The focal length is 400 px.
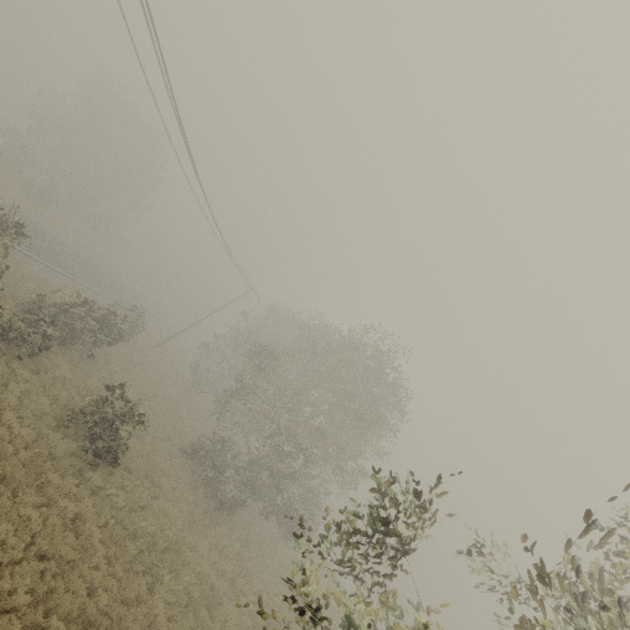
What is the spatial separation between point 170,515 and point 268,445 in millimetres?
6821

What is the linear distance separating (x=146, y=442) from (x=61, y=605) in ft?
38.4

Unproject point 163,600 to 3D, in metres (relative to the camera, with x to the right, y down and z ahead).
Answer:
(-4.72, 8.87, 11.36)

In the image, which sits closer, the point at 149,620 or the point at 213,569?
the point at 149,620

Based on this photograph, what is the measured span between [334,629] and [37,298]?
27.5m

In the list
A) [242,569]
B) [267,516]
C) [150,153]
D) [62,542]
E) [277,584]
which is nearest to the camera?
[62,542]

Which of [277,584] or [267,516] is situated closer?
[277,584]

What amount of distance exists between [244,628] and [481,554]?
1294 cm

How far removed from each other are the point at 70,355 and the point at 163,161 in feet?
112

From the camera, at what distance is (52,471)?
11644 millimetres

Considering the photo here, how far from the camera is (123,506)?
13.9m

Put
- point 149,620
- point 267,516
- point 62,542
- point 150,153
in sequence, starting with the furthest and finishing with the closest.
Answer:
point 150,153 > point 267,516 > point 149,620 > point 62,542

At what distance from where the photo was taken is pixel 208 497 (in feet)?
72.5

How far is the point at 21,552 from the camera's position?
8.77 meters

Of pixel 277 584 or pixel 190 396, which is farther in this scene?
pixel 190 396

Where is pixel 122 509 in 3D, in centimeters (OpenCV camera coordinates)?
(-723, 728, 1386)

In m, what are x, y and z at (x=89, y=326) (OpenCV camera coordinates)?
(-11.56, 0.65, 19.50)

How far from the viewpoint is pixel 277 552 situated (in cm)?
2557

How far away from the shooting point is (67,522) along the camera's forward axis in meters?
10.7

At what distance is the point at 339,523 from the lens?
614 centimetres
